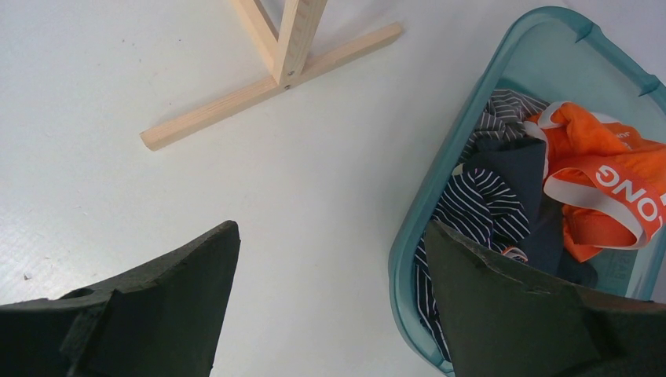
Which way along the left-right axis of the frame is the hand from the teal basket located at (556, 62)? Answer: left
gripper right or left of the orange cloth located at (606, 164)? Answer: left
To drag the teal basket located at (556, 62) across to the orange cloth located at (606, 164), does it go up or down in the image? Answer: down
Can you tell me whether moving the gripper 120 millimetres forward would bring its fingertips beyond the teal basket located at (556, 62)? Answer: no
